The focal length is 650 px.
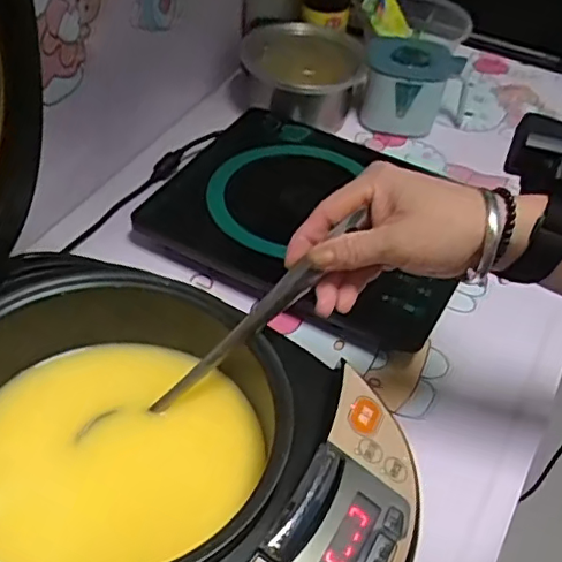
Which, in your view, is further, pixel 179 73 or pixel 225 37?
pixel 225 37

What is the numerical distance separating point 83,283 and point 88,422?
0.10 meters

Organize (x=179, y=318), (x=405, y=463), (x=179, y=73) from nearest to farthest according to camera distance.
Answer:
(x=405, y=463) → (x=179, y=318) → (x=179, y=73)

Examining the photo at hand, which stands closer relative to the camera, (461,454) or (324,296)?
(324,296)

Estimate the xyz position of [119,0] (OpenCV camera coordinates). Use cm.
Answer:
(-16.9, -28.3, 73.0)

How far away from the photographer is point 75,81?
0.71 meters

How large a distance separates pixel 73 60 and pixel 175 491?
46.8 cm

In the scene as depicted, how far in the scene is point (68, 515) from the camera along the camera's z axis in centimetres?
42.7

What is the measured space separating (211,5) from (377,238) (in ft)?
2.02

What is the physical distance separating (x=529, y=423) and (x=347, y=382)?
29.4 cm

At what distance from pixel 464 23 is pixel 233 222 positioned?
634 millimetres

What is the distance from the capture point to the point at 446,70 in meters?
0.93

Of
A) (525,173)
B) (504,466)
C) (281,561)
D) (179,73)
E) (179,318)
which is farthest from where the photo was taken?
(179,73)

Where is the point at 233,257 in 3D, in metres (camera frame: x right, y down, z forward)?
(-0.051, -0.021, 0.697)

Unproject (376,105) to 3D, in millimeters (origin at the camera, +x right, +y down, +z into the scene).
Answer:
(126, -228, 935)

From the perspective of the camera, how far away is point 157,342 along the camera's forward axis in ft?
1.65

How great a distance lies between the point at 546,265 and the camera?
41.8 cm

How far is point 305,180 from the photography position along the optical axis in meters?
0.82

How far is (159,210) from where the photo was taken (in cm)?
70.7

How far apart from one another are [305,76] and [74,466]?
2.053 ft

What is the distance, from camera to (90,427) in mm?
453

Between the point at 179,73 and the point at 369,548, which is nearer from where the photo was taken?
the point at 369,548

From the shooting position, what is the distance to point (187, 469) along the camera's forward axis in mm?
450
